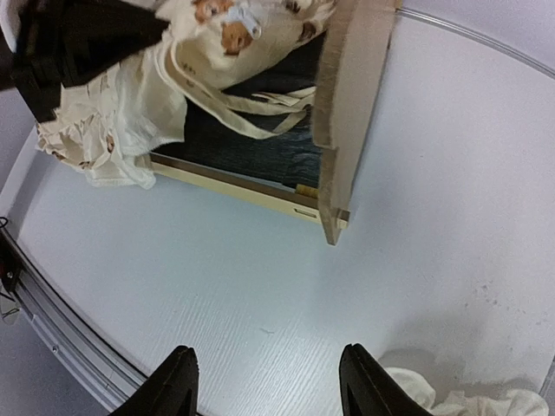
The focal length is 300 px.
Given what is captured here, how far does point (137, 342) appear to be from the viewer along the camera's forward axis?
360 mm

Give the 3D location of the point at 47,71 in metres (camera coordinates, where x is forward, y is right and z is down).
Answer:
(0.126, -0.130, -0.080)

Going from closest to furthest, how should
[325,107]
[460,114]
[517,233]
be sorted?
[325,107]
[517,233]
[460,114]

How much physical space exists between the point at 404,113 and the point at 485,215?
177 mm

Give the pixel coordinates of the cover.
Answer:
(121, 112)

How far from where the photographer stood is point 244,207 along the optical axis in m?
0.38

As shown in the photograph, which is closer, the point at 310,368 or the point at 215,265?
the point at 310,368

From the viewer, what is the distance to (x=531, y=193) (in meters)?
0.30

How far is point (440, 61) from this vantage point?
38.5 centimetres

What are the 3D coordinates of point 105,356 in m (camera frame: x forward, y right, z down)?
(0.353, -0.244, 0.217)

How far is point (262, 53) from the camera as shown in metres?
0.19

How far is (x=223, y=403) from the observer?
0.32 meters

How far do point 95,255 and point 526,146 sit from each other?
680mm

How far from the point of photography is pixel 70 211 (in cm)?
45.0

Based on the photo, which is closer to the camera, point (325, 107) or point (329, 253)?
point (325, 107)

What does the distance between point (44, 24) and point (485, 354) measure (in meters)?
0.51

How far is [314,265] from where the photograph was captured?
1.128 ft

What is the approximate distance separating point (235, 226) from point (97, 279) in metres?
0.24
